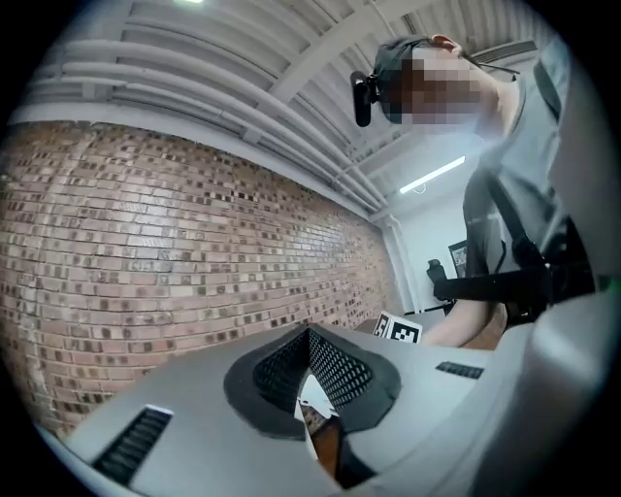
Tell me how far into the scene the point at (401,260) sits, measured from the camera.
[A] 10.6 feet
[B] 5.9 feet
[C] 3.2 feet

A

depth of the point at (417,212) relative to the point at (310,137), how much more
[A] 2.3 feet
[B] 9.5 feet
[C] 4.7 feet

C

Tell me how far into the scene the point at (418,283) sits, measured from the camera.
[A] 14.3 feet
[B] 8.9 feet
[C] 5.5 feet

B

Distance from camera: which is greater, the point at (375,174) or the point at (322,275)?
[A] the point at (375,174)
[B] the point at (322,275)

A

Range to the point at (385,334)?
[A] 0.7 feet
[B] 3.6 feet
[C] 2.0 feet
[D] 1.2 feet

A

